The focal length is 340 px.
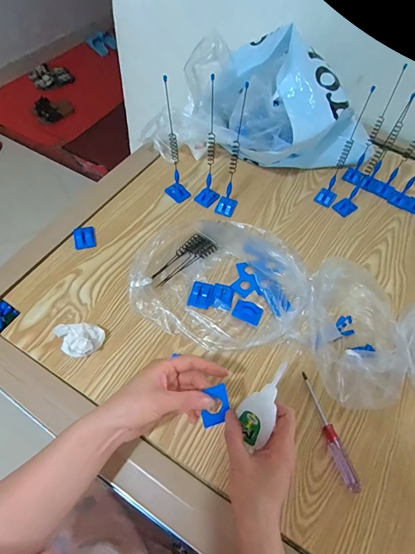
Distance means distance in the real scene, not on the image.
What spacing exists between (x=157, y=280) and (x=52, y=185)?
1570mm

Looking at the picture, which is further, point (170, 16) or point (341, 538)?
point (170, 16)

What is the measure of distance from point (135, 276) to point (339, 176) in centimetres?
50.8

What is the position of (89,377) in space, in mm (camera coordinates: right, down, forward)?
(-163, 139, 476)

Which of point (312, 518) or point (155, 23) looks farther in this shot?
point (155, 23)

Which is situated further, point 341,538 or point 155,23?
point 155,23

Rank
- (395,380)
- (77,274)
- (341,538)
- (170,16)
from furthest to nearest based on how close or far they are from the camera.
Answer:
(170,16) → (77,274) → (395,380) → (341,538)

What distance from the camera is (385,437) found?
18.28 inches

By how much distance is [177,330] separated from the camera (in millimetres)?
513

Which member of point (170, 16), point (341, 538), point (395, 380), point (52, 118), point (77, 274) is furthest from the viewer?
point (52, 118)

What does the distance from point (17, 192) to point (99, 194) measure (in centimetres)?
143.4

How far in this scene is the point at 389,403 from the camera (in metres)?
0.481

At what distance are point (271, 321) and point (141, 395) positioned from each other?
25.5cm

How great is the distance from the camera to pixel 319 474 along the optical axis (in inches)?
17.09

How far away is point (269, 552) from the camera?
32.2 centimetres

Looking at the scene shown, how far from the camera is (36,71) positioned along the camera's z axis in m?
2.328

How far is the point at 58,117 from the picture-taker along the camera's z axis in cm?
210.5

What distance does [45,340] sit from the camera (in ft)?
1.637

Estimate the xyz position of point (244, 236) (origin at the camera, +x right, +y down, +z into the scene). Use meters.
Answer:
(0.068, -0.074, 0.624)

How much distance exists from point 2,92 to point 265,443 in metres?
2.660

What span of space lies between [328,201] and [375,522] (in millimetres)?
533

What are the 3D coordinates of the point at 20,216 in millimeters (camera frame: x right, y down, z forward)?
(-993, -319, 1816)

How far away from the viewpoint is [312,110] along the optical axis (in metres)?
0.630
